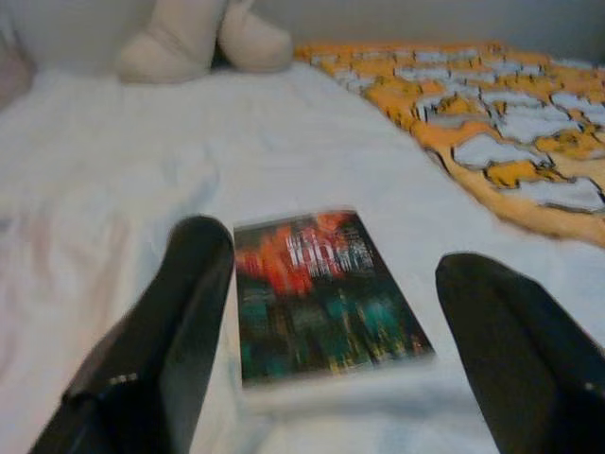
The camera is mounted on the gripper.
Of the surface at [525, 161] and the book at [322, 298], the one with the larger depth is the surface at [525, 161].
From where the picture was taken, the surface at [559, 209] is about 40.5 cm away.
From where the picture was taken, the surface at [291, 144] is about 62.7 cm away.
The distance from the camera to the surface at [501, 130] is 65.0 cm.
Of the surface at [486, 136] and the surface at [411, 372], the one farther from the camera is the surface at [486, 136].
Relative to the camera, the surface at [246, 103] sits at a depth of 80.5 cm.
